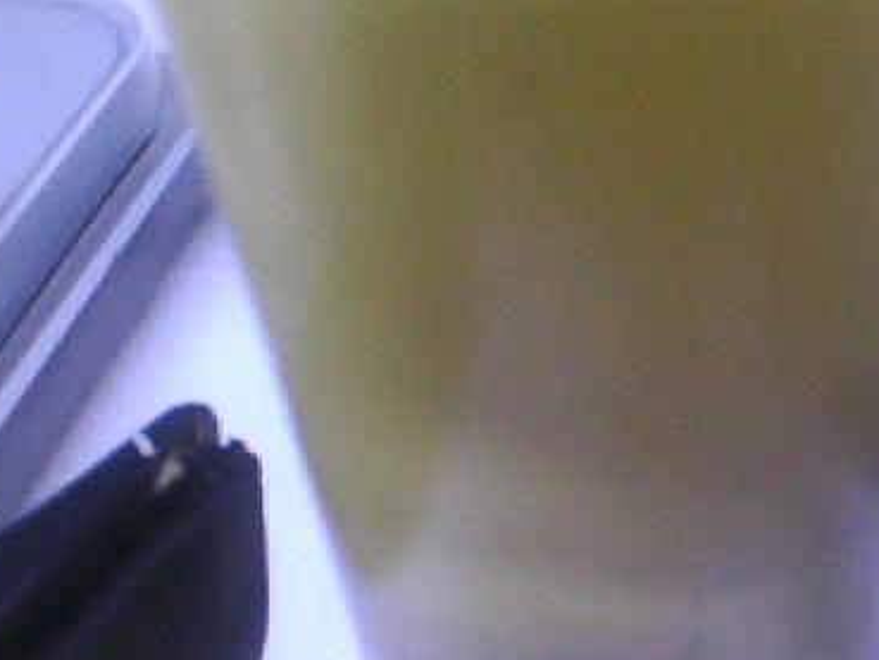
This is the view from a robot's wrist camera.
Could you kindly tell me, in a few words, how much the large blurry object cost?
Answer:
Can't tell its price from the photo.
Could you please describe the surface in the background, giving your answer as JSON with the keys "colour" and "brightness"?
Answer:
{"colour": "white", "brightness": "bright"}
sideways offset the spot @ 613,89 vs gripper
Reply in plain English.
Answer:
Taken left-right from the claw, the spot @ 613,89 is located 0.1 inches left.
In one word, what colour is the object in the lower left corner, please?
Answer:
Black
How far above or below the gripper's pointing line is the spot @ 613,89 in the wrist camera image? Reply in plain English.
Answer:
In the wrist camera image, the vertical offset of the spot @ 613,89 from the gripper's pointing line is 1.6 inches up.
